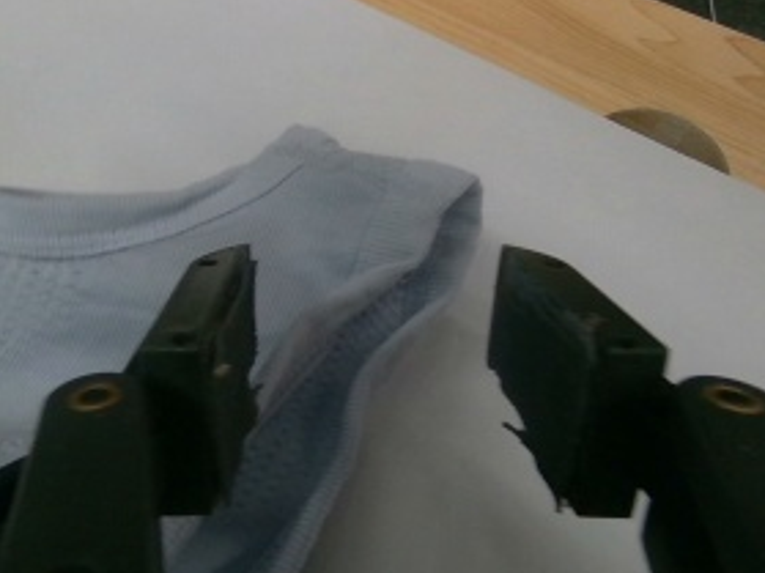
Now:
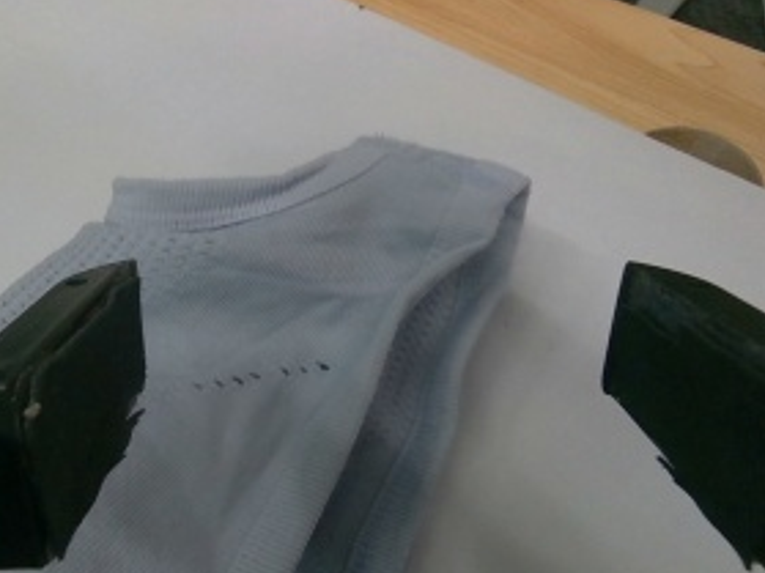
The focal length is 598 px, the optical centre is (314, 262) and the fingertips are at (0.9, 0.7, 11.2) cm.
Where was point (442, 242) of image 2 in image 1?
[366, 265]
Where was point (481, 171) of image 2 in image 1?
[412, 174]
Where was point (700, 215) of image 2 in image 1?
[666, 208]
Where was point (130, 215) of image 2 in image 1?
out of view
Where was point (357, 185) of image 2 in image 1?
[266, 202]
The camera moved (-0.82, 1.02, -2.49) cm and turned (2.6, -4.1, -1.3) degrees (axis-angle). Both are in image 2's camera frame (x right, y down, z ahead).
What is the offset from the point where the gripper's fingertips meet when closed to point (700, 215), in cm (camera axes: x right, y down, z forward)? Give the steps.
Same point in image 1: (666, 208)
Lens distortion: small
With the camera's turn undone = (666, 208) rotated by (-2.6, 4.1, 1.3) degrees = (726, 242)
Parallax in y = 242 - 215 = 27 px
Pixels from centre = 242 - 262 = -20 px
Depth = (focal length * move down - pixels from centre * move ahead) / parallax = (598 * 1.02 - (-20) * (-2.49)) / 27 = (609.96 - 49.8) / 27 = 560.16 / 27 = 20.7 cm
Right of the camera ≈ 13.5 cm
Down from the camera ≈ -1.7 cm
From the fingertips = (right, down, depth) - fingertips = (13.5, -1.7, 20.7) - (0.9, 0.7, 11.2) = (12.6, -2.4, 9.5) cm
Between the fingers? no
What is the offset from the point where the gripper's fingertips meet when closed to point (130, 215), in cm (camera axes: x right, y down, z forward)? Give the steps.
Same point in image 1: out of view, so can't triangulate
Depth by eye ≈ 18.5 cm
Right of the camera = (x - centre x) * depth / focal length = (130 - 314) * 18.5 / 598 = -5.7 cm
Down from the camera = (y - centre y) * depth / focal length = (215 - 262) * 18.5 / 598 = -1.5 cm
From the fingertips = (right, down, depth) - fingertips = (-5.7, -1.5, 18.5) - (0.9, 0.7, 11.2) = (-6.6, -2.2, 7.3) cm
Between the fingers? no
